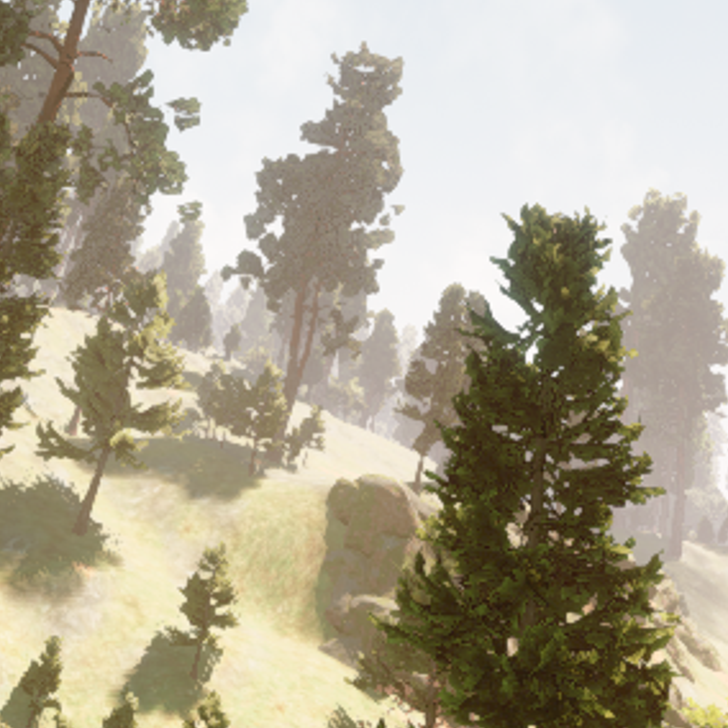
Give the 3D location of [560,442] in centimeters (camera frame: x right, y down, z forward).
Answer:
(567, 206, 2657)

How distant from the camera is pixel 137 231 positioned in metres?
74.1

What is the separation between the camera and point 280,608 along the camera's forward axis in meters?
54.3

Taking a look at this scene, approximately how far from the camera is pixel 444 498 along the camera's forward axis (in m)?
24.6

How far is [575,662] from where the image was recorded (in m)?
21.2

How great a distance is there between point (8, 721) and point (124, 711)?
5.63m

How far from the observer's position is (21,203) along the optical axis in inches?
1630

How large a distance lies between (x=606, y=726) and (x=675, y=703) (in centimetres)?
3709

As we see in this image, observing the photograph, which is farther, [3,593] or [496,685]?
[3,593]

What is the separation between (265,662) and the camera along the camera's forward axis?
4687cm

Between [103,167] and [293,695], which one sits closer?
[293,695]

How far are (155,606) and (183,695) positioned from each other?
6.92m

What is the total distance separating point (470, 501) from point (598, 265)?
7.83m

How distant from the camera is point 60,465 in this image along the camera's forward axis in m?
59.0

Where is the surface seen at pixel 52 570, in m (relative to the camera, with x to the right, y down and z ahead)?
(-17.21, 11.07, 45.85)

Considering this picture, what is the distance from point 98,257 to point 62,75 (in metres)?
24.5

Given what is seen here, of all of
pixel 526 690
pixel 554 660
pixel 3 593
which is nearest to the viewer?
pixel 554 660

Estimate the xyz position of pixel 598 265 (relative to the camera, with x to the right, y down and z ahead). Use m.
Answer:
(6.79, -3.11, 25.40)

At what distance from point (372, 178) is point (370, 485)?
3337 cm

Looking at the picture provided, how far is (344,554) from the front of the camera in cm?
5637

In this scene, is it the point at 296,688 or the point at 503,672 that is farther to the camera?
the point at 296,688

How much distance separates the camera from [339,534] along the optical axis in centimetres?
5843

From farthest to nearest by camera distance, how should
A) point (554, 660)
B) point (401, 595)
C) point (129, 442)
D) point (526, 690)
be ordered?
point (129, 442) → point (401, 595) → point (526, 690) → point (554, 660)
